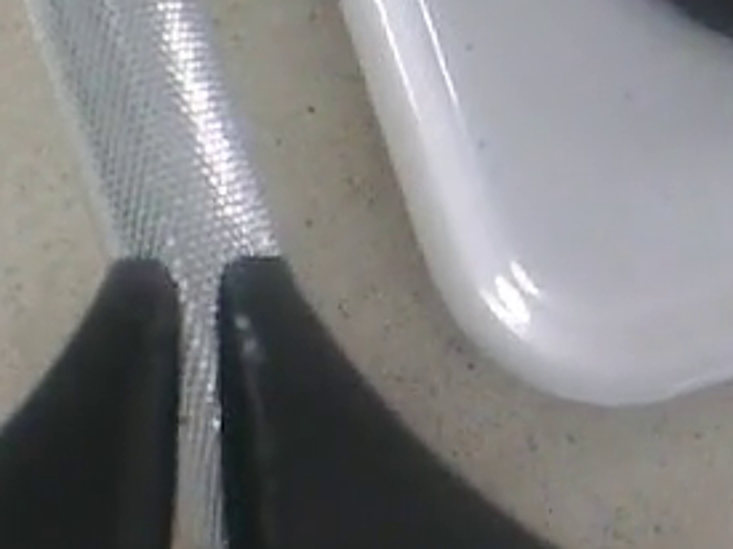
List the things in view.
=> Textured metal bar, white glossy tray or dish, black gripper fingers, speckled beige surface
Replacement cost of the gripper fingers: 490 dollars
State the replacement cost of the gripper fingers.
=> The replacement cost of the gripper fingers is 490 dollars.
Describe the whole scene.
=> A close-up view looks down on a beige, speckled surface, with two dark gripper fingers at the lower left. A silvery bar with a textured surface runs from the upper left down between the fingers. On the right is the rounded corner of a glossy white object that looks like a tray or dish, with something dark at the top right corner.
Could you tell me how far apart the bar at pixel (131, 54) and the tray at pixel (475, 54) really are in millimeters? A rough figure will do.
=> About 87 millimetres
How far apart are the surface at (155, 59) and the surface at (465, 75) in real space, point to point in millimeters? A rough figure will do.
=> About 82 millimetres
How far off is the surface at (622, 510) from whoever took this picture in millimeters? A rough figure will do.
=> About 245 millimetres
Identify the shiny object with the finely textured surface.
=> A knurled metal bar or handle
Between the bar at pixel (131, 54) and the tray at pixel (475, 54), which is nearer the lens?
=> The bar
